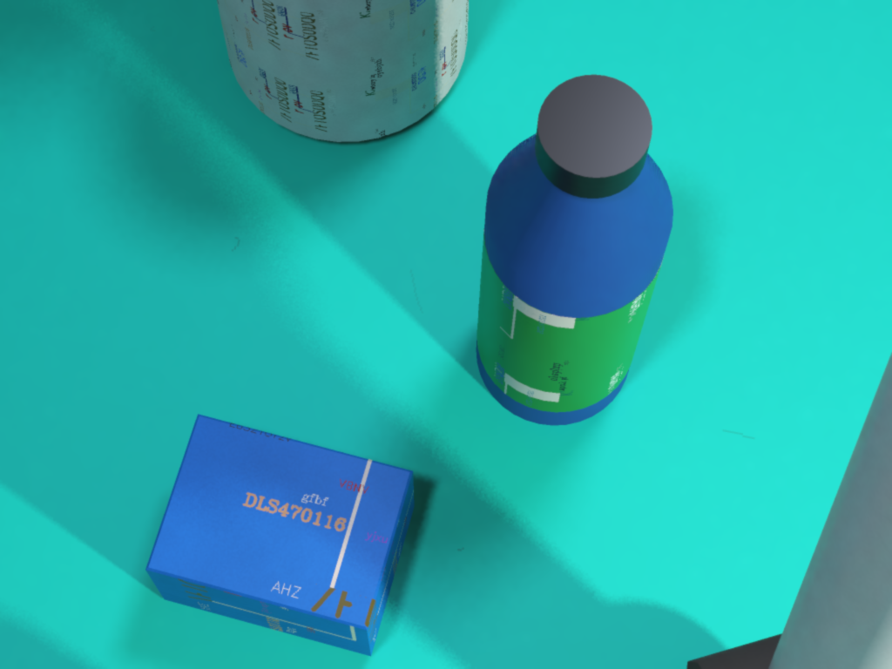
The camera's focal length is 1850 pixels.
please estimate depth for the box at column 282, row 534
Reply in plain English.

Estimated at 22.6 in.

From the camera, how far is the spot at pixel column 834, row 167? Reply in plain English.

The spot at pixel column 834, row 167 sits about 26.4 in away.

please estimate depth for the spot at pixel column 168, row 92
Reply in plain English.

The camera is 26.7 in from the spot at pixel column 168, row 92.

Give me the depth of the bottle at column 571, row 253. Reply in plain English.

It's 20.1 in away.

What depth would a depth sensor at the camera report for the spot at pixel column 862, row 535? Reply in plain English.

Around 12.3 in.

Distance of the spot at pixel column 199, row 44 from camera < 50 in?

Yes.

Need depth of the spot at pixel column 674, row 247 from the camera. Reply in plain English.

Roughly 25.9 in.

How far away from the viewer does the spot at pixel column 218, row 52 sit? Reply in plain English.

Maybe 26.9 in.

